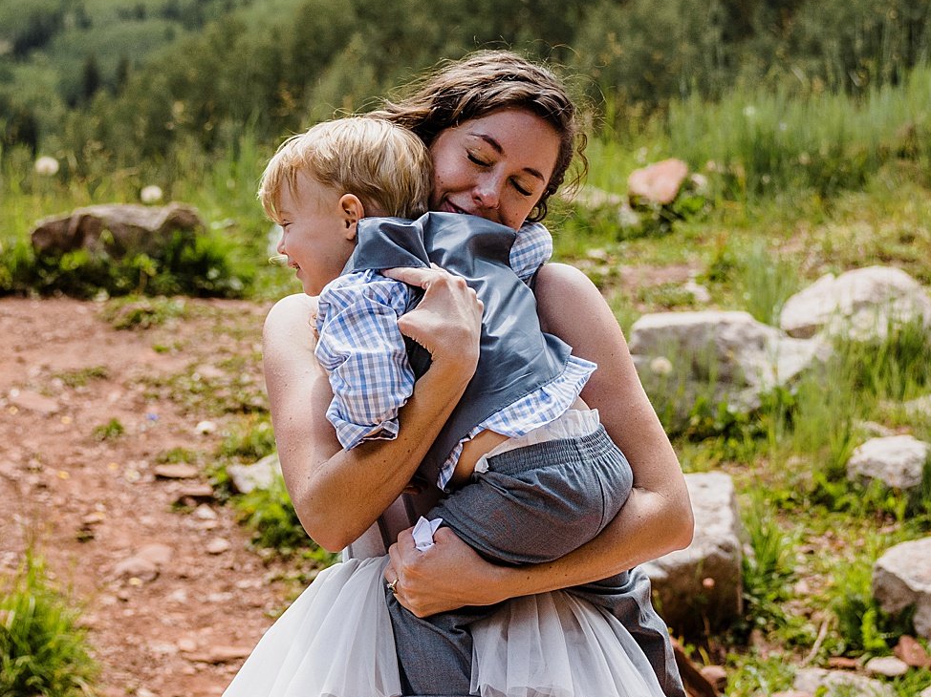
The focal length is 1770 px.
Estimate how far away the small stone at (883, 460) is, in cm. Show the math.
Endpoints: (847, 464), (925, 464)
True size ≈ 34.5 cm
Size in the image = 925 − 847 = 78 px
Depth = focal length × true size / size in the image = 1770 × 34.5 / 78 = 782.9 cm
